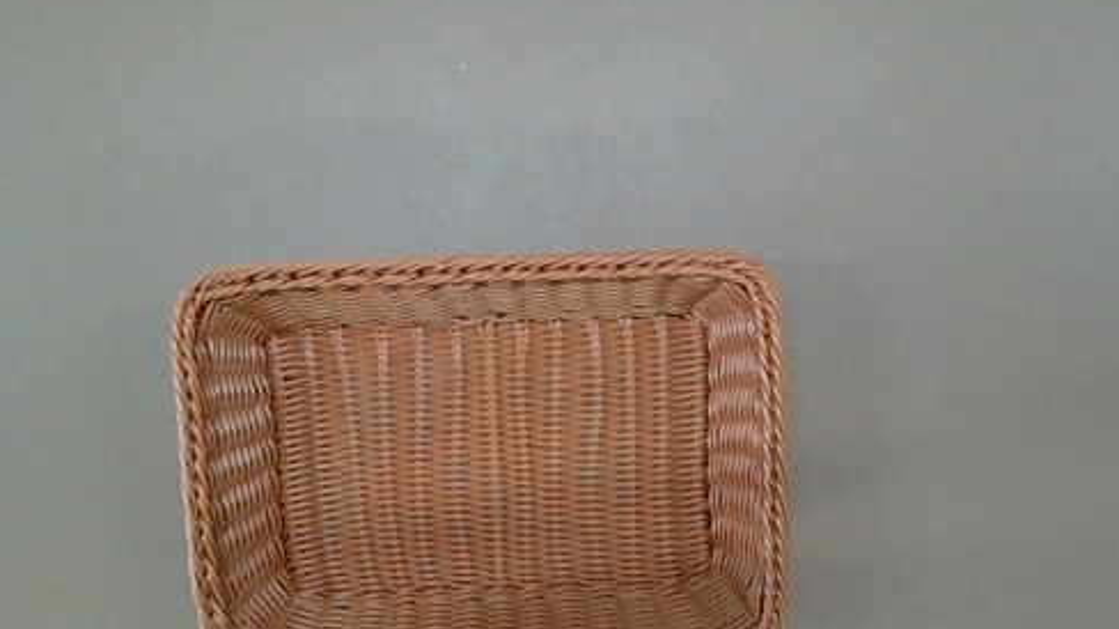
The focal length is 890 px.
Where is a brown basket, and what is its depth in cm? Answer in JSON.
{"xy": [466, 467], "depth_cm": 56.5}
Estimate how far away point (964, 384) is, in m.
0.573
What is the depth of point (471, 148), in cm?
54.6
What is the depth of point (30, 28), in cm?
52.8
